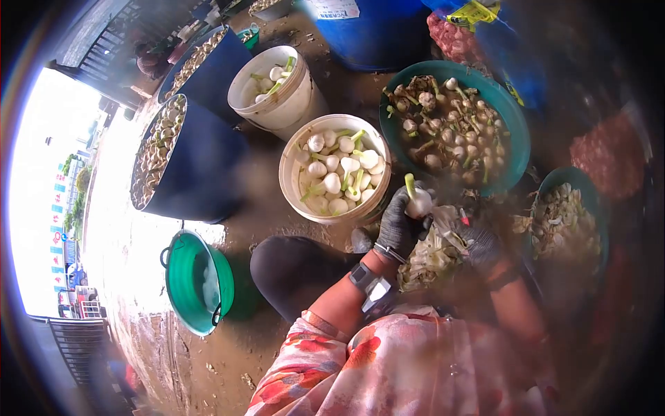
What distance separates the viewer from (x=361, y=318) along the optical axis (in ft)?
1.073

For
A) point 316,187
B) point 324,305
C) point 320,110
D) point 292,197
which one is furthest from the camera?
point 320,110

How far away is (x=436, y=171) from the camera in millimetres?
620

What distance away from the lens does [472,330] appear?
213mm

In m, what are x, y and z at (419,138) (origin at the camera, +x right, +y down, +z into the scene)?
(0.296, -0.254, 0.665)

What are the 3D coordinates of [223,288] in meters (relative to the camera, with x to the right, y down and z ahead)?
(-0.487, 0.336, 0.811)

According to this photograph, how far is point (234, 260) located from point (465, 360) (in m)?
1.048

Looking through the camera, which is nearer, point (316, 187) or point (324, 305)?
point (324, 305)

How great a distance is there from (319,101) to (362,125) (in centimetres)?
34.5

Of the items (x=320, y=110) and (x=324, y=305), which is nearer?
(x=324, y=305)

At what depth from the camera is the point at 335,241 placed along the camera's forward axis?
0.805 m

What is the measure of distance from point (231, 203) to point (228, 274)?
35.1 cm

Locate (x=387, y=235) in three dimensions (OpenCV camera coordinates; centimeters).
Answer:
(8.7, 3.9, 34.2)

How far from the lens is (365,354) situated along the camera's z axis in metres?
0.212

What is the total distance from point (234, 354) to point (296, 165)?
3.525 feet

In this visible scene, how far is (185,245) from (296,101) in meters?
0.976

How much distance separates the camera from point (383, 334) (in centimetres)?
23.9

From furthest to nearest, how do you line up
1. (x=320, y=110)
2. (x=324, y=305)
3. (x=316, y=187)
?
1. (x=320, y=110)
2. (x=316, y=187)
3. (x=324, y=305)

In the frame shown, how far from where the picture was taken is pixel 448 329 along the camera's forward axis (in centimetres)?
22.1

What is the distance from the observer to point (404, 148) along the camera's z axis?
0.661 metres

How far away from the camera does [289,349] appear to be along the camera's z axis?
26.6cm

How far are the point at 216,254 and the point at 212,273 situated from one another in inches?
8.99
